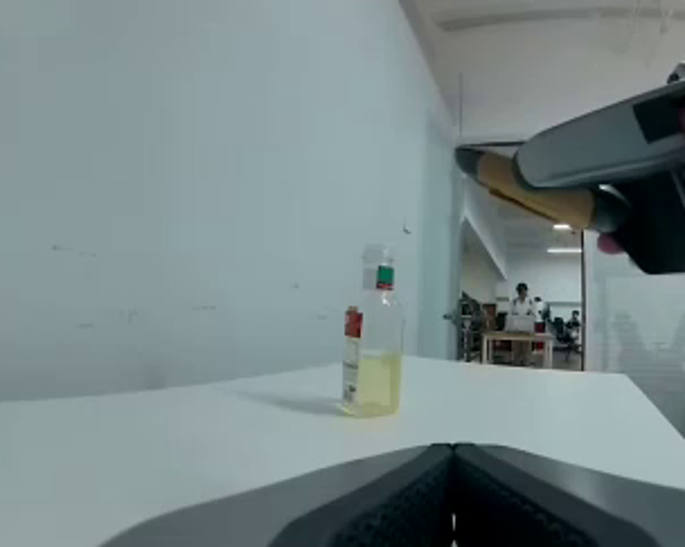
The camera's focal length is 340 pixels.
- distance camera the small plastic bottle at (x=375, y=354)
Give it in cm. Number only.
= 38.3
